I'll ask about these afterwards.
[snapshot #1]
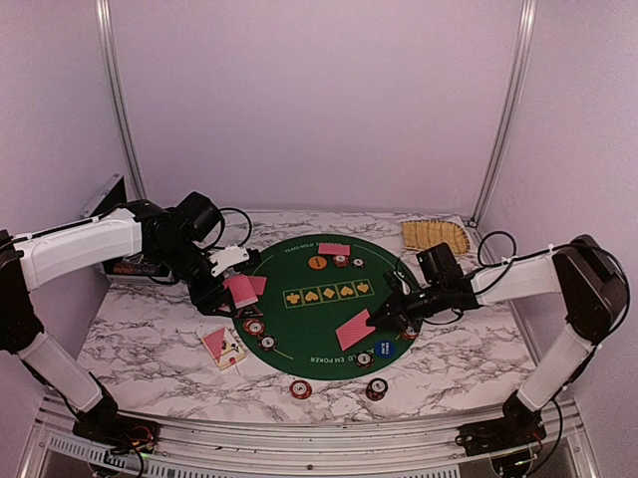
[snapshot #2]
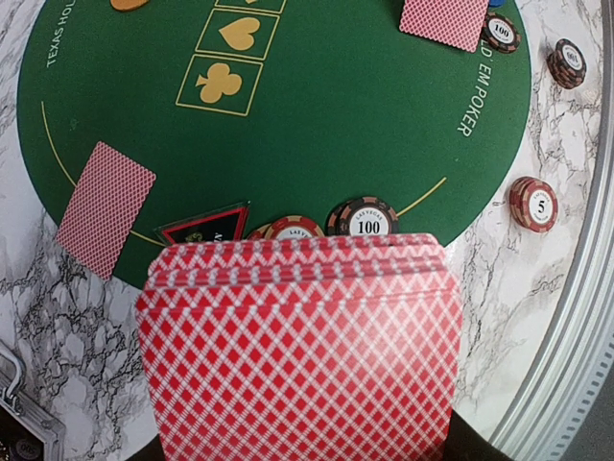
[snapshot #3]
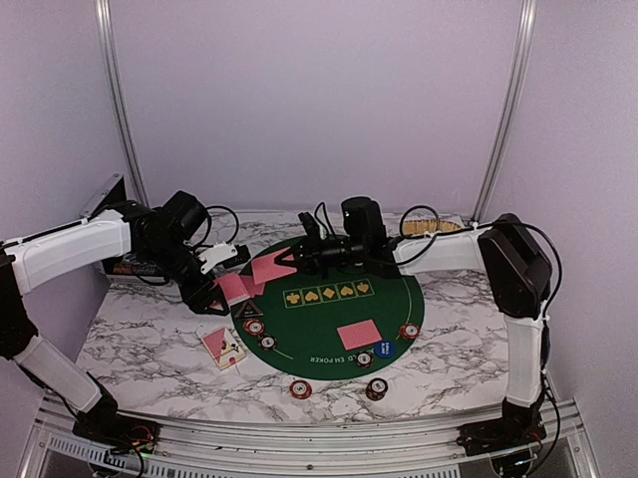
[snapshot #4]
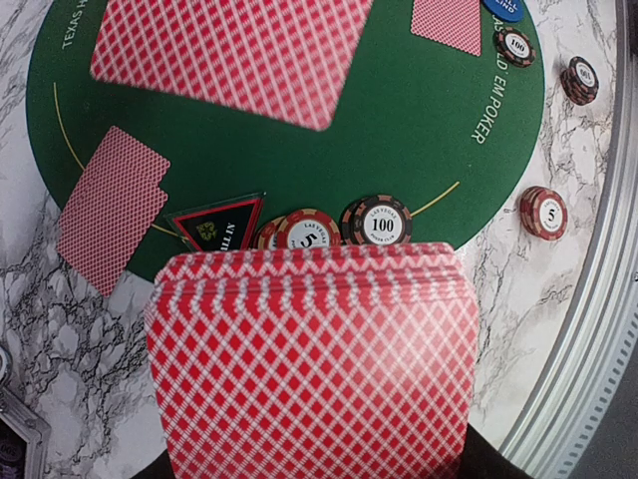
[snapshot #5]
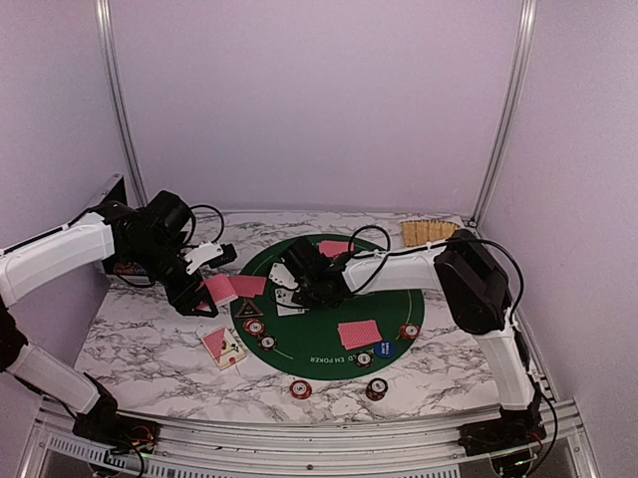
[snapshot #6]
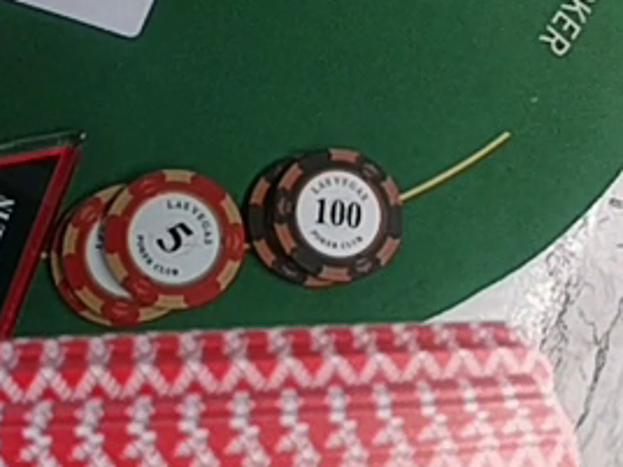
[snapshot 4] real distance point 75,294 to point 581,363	43.7 centimeters
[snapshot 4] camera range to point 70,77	20.2 centimeters
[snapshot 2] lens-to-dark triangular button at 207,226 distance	20.5 centimeters
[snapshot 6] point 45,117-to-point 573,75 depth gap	4.0 centimeters
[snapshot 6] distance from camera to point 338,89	24.6 centimeters
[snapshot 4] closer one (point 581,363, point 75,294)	Point 75,294
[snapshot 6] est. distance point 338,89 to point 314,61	1.2 centimeters
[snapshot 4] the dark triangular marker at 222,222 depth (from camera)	20.9 centimeters
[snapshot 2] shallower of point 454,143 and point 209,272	Point 209,272
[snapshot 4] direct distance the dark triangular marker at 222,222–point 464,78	21.4 centimeters
